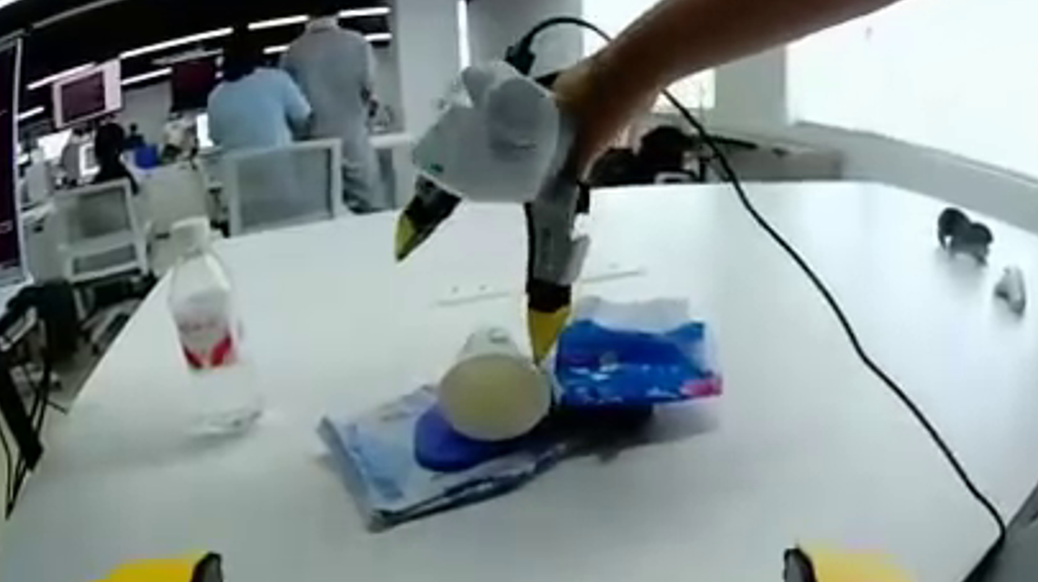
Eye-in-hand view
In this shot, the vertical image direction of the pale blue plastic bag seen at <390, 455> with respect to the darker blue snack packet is down.
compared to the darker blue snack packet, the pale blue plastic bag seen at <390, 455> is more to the left in this shot.
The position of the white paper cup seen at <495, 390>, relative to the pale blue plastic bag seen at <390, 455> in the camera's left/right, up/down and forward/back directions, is 0.075 metres to the right, 0.047 metres up and 0.003 metres back.
